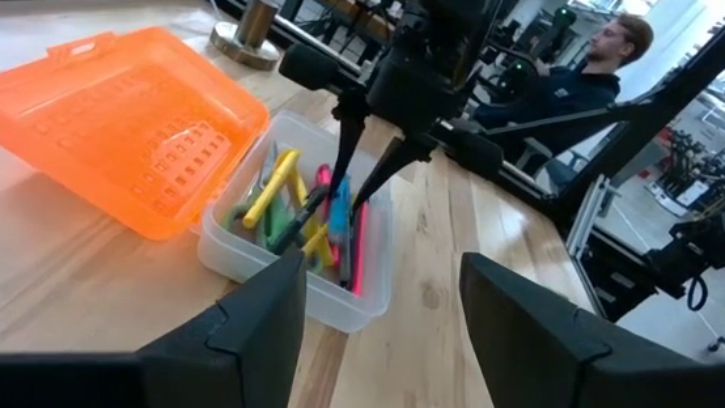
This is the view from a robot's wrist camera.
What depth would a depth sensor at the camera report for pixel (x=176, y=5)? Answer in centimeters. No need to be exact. About 59 cm
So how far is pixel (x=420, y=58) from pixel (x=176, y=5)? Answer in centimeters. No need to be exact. About 47 cm
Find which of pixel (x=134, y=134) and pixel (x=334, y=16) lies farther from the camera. Pixel (x=334, y=16)
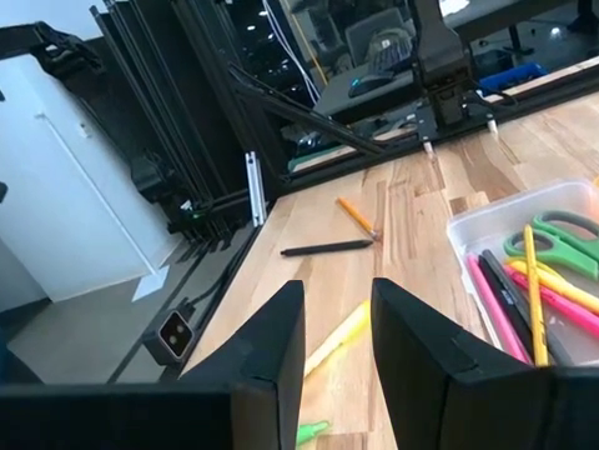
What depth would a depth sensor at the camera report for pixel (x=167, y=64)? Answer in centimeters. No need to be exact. About 302 cm
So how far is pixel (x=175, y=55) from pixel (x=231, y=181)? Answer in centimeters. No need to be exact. About 105 cm
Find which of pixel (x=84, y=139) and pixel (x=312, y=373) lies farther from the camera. Pixel (x=84, y=139)
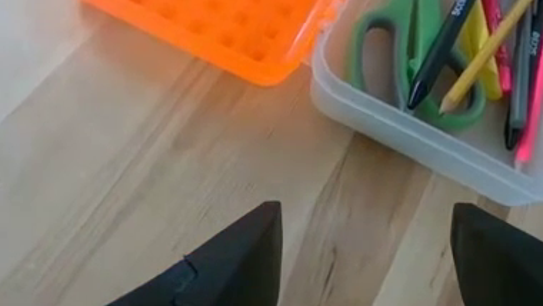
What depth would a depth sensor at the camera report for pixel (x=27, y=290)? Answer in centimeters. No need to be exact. About 19 cm
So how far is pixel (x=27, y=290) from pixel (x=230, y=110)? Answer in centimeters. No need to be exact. About 11 cm
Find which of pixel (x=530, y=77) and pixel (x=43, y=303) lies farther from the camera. Pixel (x=530, y=77)
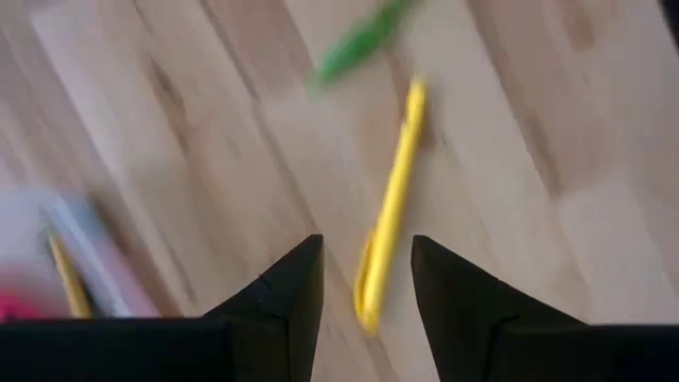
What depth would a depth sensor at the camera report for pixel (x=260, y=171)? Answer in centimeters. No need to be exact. About 19 cm
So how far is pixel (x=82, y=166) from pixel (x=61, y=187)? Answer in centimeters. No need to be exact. About 2 cm
